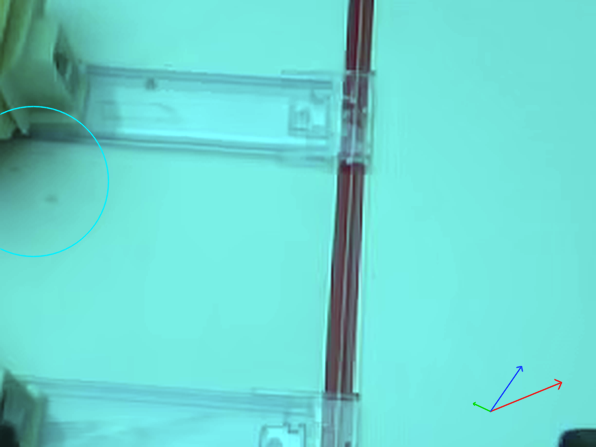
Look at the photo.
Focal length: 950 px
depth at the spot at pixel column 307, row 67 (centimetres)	37.5
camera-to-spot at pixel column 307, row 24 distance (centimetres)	38.3
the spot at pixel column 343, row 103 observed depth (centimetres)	36.8
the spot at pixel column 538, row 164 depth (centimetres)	35.8
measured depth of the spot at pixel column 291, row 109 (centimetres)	36.7
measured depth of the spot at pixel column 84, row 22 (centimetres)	38.3
